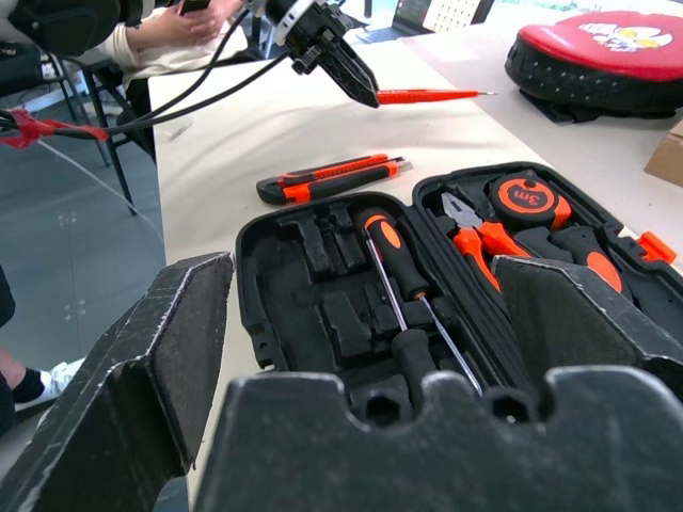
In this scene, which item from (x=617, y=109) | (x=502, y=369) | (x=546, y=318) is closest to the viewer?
(x=546, y=318)

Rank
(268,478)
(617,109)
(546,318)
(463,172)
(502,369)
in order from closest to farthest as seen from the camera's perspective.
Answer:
1. (268,478)
2. (546,318)
3. (502,369)
4. (463,172)
5. (617,109)

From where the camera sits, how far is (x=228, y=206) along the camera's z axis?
0.395 m

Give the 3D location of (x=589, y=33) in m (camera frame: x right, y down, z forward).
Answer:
(0.304, -0.262, 0.499)

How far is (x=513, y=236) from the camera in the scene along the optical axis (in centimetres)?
32.6

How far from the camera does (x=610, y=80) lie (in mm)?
449

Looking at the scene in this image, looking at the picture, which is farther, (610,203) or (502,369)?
(610,203)

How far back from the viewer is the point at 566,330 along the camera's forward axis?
7.3 cm

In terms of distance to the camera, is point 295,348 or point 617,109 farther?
point 617,109

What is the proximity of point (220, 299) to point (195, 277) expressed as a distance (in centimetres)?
1.8

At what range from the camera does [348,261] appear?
31.7 cm

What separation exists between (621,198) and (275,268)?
324 millimetres

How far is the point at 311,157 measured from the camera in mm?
447

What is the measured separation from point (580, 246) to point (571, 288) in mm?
276

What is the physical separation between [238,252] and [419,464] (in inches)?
11.03

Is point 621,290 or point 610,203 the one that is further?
point 610,203

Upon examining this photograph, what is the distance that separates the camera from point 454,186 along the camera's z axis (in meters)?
0.372

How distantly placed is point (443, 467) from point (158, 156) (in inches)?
19.13

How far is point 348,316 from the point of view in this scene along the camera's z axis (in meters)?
0.273

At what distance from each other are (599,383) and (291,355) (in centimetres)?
23.2

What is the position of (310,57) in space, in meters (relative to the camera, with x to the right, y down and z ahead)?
(-0.024, -0.183, 0.392)

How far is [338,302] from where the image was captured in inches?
11.06

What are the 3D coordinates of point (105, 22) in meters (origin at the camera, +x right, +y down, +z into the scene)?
(-0.158, -0.157, 0.286)
